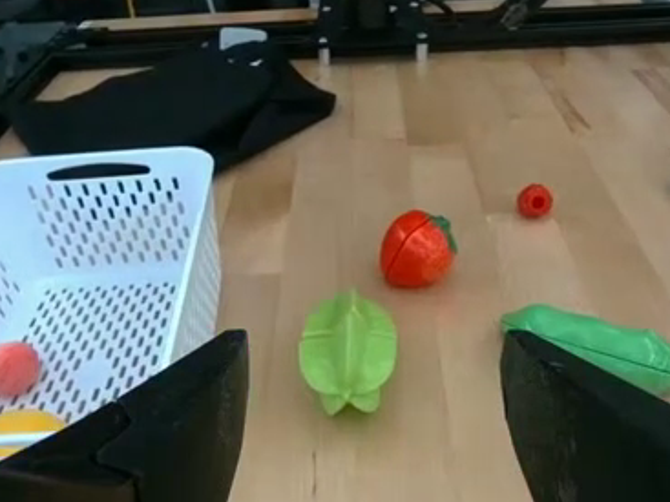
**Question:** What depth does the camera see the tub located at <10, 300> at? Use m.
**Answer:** 0.357

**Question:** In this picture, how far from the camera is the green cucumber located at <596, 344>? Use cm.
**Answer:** 29.4

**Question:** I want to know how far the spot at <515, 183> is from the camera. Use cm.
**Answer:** 45.4

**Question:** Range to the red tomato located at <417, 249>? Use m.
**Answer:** 0.348

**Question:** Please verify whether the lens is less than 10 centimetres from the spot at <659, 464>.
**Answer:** Yep.

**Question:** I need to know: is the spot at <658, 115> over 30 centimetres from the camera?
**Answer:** Yep.

